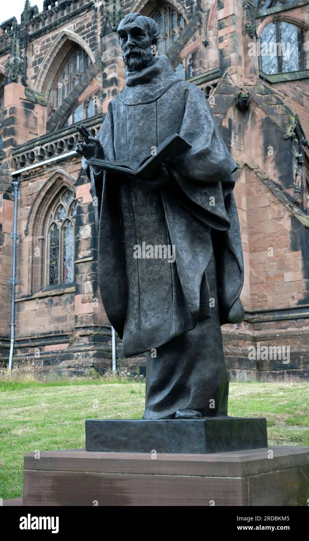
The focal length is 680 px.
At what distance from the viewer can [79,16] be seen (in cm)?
2716

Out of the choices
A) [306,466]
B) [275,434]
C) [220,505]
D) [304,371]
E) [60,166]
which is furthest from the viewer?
[60,166]

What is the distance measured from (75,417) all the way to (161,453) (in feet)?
19.6

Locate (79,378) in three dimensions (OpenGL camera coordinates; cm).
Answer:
(-182, -263, -1644)

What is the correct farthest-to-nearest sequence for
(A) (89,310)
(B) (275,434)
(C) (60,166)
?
(C) (60,166)
(A) (89,310)
(B) (275,434)

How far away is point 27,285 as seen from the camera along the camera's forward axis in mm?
22312

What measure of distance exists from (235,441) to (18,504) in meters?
1.19

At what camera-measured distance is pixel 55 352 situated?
66.9ft

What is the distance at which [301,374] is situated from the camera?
1491 centimetres

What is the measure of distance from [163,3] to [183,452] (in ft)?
76.4

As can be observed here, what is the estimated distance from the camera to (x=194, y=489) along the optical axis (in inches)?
117

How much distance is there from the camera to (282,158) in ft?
55.4

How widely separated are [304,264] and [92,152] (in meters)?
12.5

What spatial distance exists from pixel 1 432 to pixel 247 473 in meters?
6.20

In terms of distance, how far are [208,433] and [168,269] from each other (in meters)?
0.93

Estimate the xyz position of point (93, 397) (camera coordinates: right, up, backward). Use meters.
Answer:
(-0.99, -2.06, -10.95)

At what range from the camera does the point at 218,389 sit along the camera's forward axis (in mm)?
3633

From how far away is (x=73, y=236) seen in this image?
72.8ft

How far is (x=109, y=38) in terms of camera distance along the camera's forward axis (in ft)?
67.9

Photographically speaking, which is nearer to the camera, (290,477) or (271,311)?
(290,477)

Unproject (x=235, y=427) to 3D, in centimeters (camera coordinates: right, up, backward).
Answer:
(42, -81, -350)

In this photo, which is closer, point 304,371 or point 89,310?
point 304,371
